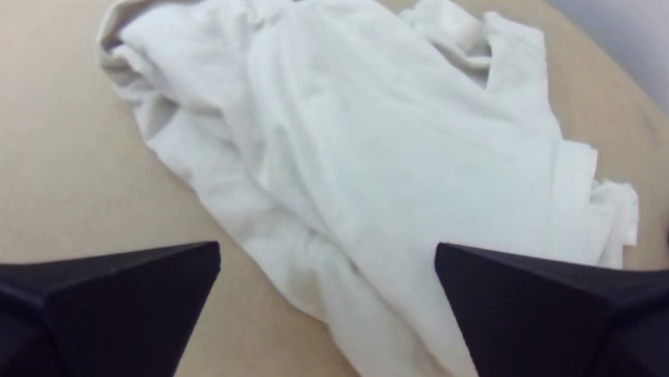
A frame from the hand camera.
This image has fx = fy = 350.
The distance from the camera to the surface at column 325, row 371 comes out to 5.8 inches.
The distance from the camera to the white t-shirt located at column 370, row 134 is 5.2 inches.
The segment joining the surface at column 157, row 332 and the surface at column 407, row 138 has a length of 4.3 inches.
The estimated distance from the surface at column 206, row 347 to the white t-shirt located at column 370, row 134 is 4.8 inches.
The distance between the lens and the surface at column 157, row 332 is 2.8 inches.
